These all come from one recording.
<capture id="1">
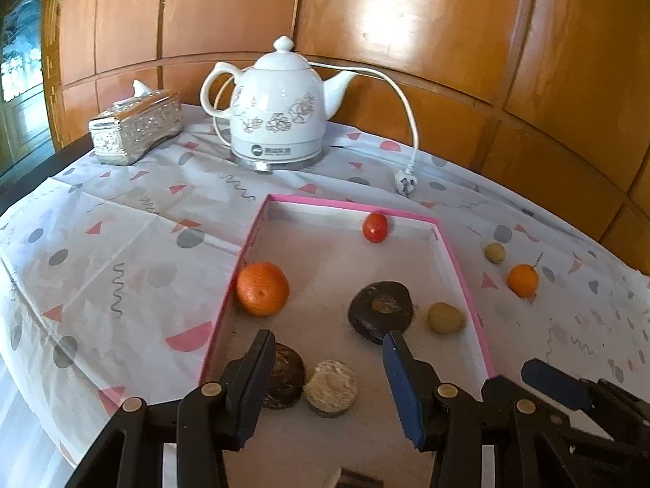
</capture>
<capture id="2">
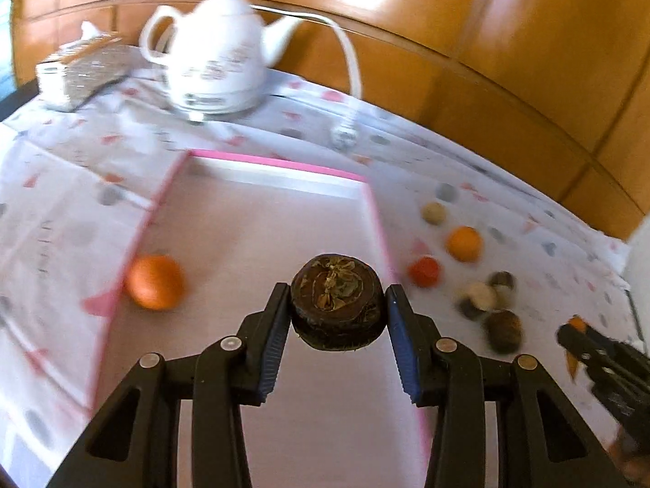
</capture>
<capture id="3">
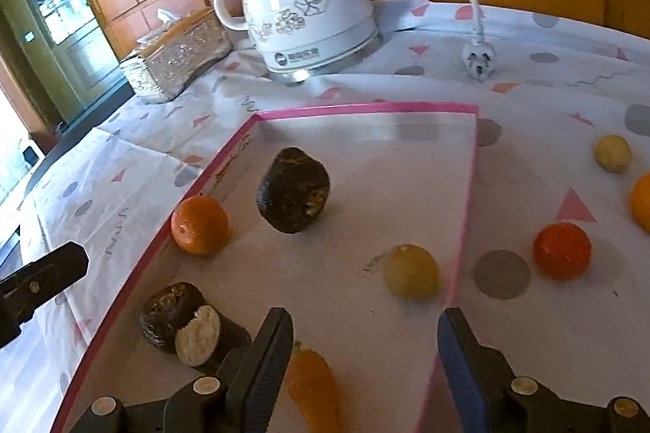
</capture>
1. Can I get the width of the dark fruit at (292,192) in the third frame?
The dark fruit at (292,192) in the third frame: about 3.9 cm.
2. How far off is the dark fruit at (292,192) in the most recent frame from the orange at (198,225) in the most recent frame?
Roughly 6.6 cm in a straight line.
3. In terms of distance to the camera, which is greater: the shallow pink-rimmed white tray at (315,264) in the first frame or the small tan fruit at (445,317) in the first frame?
I'd go with the shallow pink-rimmed white tray.
